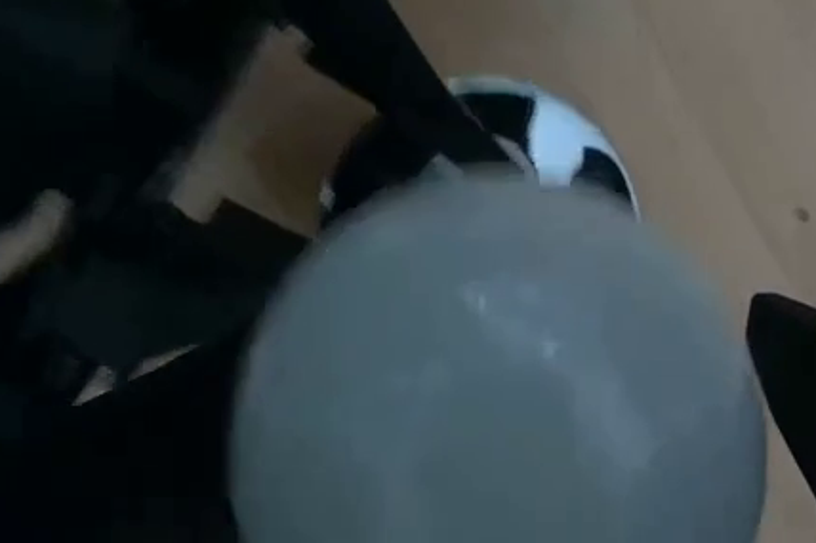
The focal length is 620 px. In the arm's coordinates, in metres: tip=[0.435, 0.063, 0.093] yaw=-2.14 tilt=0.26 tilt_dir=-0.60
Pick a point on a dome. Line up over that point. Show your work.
Dome: pixel (498, 362)
Spot straight below the gripper: (543, 309)
Gap right in the picture: about -0.010 m
Gap up in the picture: about 0.006 m, ignoring height (the point only appears below the landing spot because of the viewpoint)
Picture right, in the arm's axes = (cos(yaw), sin(yaw)) = (cos(-2.14), sin(-2.14)) = (-0.539, -0.842)
Picture up, in the arm's axes = (-sin(yaw), cos(yaw)) = (0.842, -0.539)
Move = gap right * picture right + gap up * picture up = -0.010 * (-0.539, -0.842) + 0.006 * (0.842, -0.539) = (0.010, 0.005) m
New position = tip + move = (0.435, 0.063) + (0.010, 0.005) = (0.445, 0.068) m
Distance to move = sqrt(0.010^2 + 0.005^2) = 0.011 m
Lined up already (within 0.02 m)? 0.011 < 0.02, so yes
